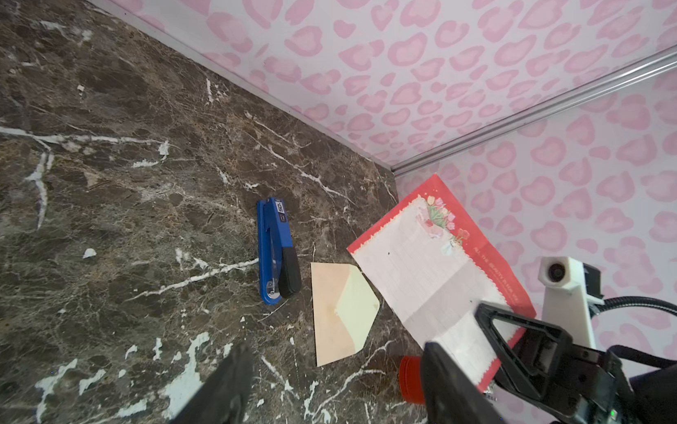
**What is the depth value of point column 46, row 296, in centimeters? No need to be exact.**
~25 centimeters

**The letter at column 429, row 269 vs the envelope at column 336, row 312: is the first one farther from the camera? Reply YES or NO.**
NO

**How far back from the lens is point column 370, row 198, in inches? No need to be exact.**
~29 inches

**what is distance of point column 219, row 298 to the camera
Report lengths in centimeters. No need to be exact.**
~37 centimeters

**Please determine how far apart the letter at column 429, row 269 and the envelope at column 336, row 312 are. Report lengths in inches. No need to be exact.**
~12 inches

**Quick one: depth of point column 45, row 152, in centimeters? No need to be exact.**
~27 centimeters

